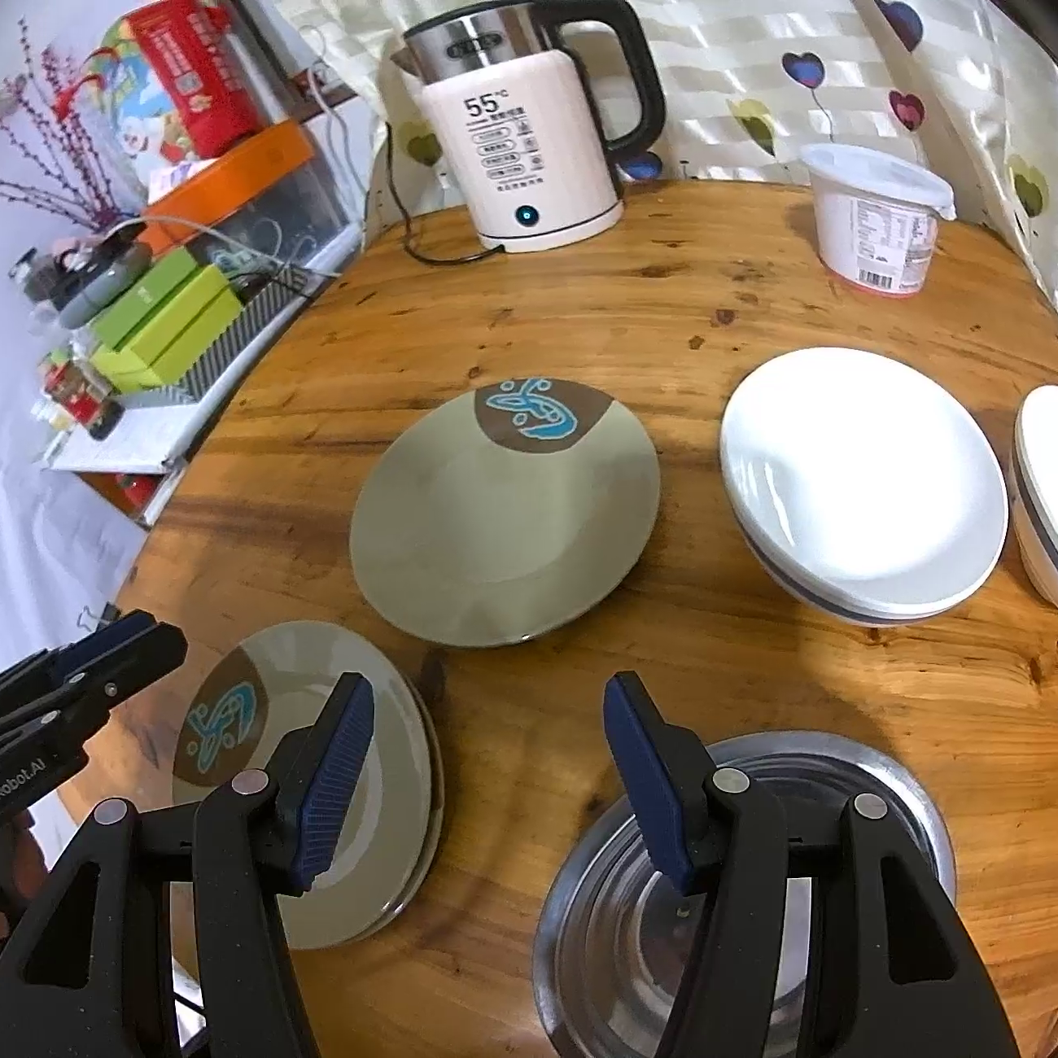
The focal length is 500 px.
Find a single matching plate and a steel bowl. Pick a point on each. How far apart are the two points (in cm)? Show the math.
Single matching plate: at (503, 513), depth ≈ 23.4 cm
Steel bowl: at (665, 936), depth ≈ 12.0 cm
Gap in the image plane ≈ 15.2 cm
Depth gap = 23.4 - 12.0 = 11.4 cm
Total distance = √(gap in the image plane² + depth gap²) = √(15.2² + 11.4²) = 19.0 cm
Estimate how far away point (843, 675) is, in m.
0.149
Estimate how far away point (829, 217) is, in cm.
21.8
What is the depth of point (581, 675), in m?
0.189
